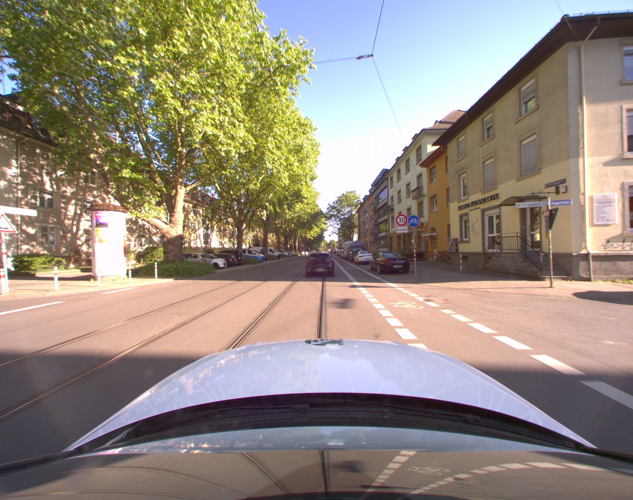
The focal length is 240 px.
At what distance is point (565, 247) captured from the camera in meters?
9.87

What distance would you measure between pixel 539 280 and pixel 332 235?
2385 inches

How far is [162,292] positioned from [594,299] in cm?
1444

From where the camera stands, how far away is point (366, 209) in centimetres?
5863

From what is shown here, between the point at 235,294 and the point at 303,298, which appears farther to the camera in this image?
the point at 235,294

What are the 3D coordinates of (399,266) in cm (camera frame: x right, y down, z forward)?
(471, 109, 1428)

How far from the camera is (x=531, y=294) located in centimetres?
802

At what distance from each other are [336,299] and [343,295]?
2.27ft

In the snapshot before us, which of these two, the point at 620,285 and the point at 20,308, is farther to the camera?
the point at 620,285

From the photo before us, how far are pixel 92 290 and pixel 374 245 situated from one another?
149 feet

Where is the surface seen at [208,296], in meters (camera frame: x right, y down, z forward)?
(-3.91, 1.66, 8.24)

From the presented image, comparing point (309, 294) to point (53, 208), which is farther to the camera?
point (53, 208)

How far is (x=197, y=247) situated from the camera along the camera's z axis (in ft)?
138

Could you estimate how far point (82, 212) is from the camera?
21.9 metres

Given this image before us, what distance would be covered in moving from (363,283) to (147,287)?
388 inches

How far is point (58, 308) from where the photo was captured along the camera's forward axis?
681 cm

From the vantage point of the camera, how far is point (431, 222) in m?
23.9

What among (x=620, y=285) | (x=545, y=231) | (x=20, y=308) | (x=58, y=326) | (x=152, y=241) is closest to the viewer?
(x=58, y=326)

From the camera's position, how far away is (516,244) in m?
12.4

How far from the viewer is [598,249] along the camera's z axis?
9.48 metres

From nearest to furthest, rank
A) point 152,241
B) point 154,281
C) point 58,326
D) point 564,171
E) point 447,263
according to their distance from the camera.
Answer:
1. point 58,326
2. point 564,171
3. point 154,281
4. point 447,263
5. point 152,241

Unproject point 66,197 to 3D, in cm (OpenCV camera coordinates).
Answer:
(-2205, -435, 2055)

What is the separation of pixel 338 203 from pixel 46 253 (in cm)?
6090
